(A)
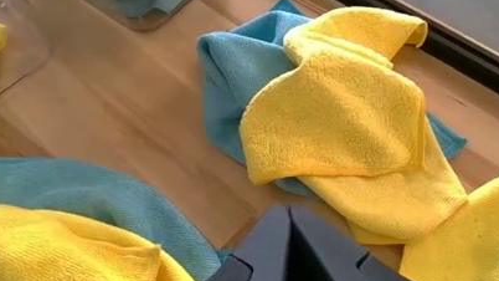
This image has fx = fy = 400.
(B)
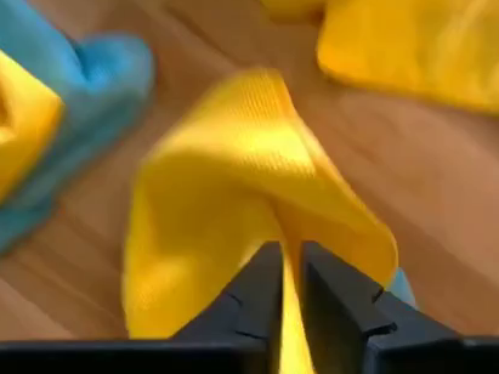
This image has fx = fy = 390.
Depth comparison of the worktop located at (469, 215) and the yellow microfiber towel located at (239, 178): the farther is the worktop.
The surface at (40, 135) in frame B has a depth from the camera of 18.1 centimetres.
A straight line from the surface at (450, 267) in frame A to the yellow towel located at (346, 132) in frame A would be 12.4 centimetres long.
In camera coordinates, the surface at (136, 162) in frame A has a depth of 36.1 centimetres.
